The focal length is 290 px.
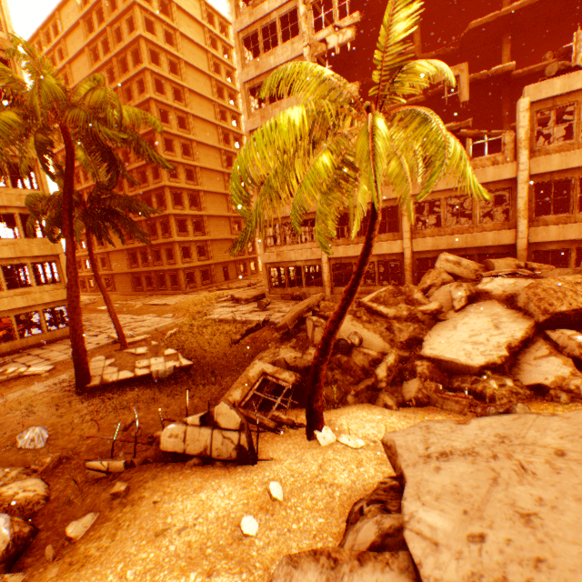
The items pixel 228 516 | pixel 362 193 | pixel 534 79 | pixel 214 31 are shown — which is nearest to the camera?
pixel 228 516

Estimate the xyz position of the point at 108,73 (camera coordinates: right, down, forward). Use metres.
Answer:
(-21.48, -25.66, 34.28)

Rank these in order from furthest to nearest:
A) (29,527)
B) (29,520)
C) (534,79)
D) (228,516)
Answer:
(534,79)
(29,520)
(29,527)
(228,516)

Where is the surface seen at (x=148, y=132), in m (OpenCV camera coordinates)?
(-15.76, -17.57, 32.22)

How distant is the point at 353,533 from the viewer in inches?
139

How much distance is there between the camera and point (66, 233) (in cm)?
1084

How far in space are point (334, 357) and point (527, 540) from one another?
24.5 ft

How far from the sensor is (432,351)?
922 cm

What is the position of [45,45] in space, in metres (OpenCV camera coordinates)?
(-33.36, -33.36, 39.47)

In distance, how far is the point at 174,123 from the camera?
3381 cm

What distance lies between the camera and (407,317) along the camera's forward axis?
431 inches

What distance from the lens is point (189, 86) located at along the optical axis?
35.2 metres

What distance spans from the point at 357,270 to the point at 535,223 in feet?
40.6

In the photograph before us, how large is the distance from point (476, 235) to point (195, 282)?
3043cm

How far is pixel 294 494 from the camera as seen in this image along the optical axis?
476 centimetres

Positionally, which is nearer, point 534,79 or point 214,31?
point 534,79

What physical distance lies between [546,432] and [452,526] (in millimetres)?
1541

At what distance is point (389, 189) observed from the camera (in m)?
16.0

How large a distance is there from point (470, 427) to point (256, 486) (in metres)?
3.47

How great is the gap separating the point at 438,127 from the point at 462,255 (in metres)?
12.1

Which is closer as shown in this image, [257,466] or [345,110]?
[257,466]

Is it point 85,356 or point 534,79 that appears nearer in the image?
point 85,356

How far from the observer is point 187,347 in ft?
45.6
